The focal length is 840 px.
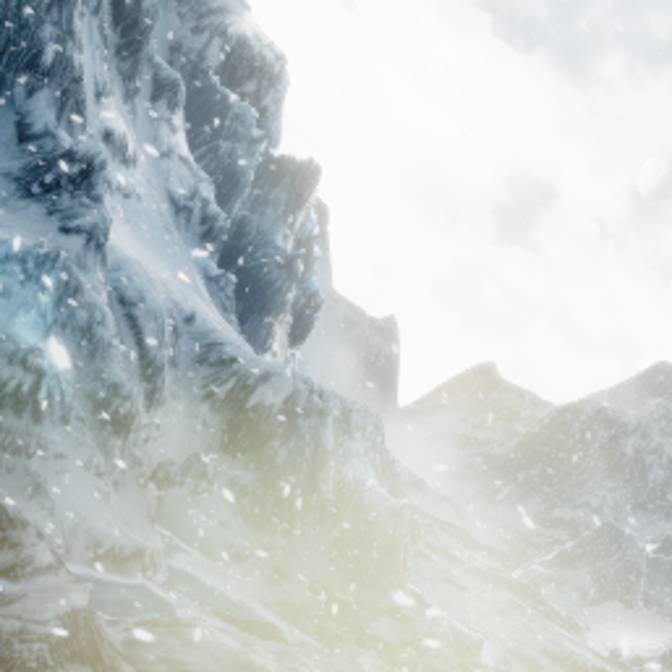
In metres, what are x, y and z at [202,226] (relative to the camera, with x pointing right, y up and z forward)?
(-5.17, 4.22, 36.82)

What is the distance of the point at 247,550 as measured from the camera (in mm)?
22246

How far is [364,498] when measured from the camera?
1028 inches

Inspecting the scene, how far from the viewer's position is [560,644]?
121 ft

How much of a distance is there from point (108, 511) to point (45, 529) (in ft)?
8.62

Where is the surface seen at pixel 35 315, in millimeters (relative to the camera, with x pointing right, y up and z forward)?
(-5997, 247, 18607)

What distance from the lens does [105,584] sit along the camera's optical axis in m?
16.3

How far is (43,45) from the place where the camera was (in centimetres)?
2752

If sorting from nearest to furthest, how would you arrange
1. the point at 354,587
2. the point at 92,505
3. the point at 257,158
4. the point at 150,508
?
1. the point at 92,505
2. the point at 150,508
3. the point at 354,587
4. the point at 257,158

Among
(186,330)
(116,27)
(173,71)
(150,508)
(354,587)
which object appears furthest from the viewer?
(173,71)

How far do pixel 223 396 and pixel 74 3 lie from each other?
13749 millimetres

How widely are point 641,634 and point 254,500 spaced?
3767 cm

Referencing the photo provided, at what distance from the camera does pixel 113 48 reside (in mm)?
35056

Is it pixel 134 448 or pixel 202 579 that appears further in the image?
pixel 134 448

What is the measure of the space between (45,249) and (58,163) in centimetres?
601

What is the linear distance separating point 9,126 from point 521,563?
160 ft

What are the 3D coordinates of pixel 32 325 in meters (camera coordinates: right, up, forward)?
(-6.04, 0.03, 18.55)

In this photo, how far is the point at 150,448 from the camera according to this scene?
22.6 meters

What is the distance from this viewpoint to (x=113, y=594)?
634 inches

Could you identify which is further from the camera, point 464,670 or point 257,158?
point 257,158

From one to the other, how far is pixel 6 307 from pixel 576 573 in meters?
48.1

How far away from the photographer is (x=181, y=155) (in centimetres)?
3760

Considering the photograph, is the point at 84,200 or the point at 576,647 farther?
the point at 576,647
